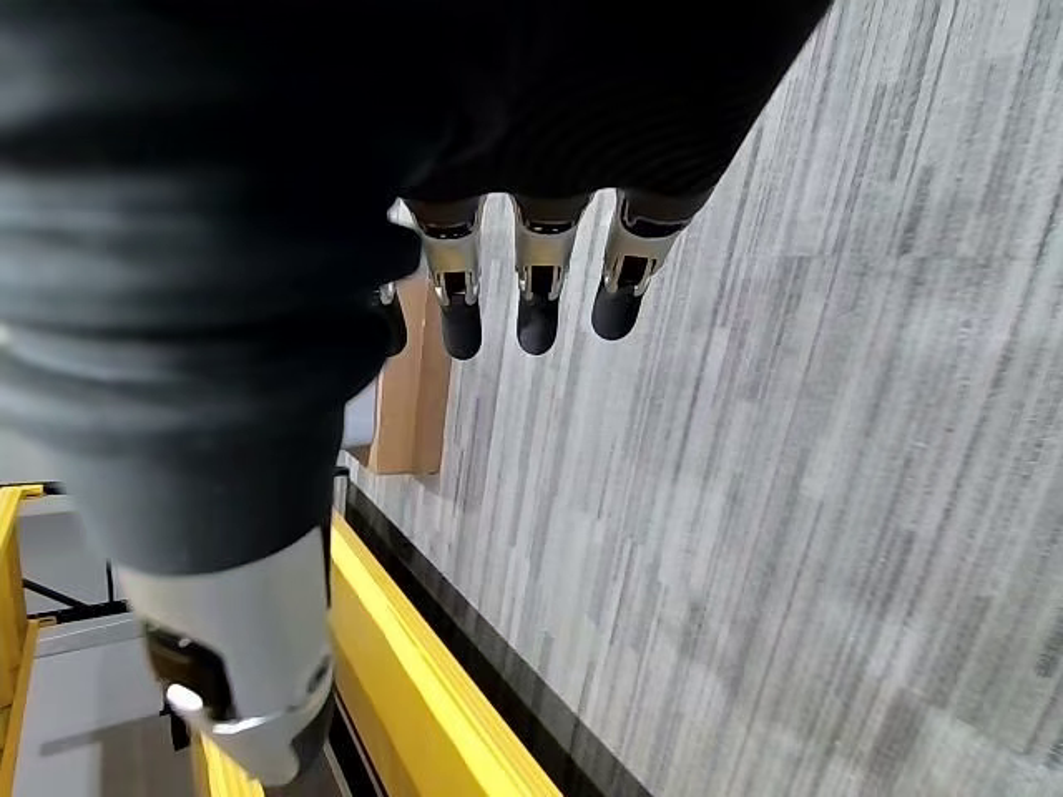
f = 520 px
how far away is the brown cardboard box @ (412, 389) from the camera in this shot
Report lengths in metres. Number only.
1.137
